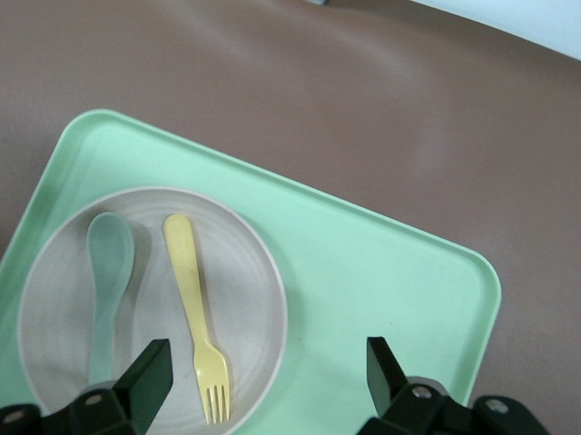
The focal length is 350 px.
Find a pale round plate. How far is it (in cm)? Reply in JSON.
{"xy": [242, 290], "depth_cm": 28.1}
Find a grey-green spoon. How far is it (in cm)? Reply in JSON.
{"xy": [110, 236], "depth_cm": 26.4}
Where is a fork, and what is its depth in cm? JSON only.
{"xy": [211, 367], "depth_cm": 26.8}
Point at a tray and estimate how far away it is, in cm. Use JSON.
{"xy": [364, 274], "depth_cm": 28.4}
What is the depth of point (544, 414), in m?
0.273
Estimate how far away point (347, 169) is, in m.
0.295
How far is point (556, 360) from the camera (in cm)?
27.7
